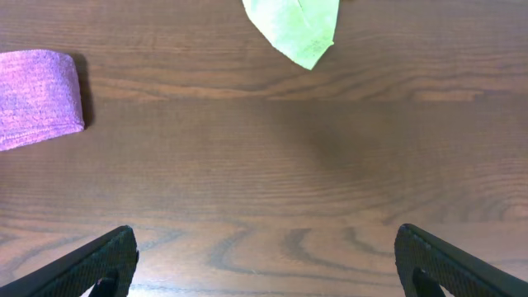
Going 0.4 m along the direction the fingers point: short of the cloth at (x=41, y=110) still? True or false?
false

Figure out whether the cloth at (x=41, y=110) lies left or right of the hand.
left

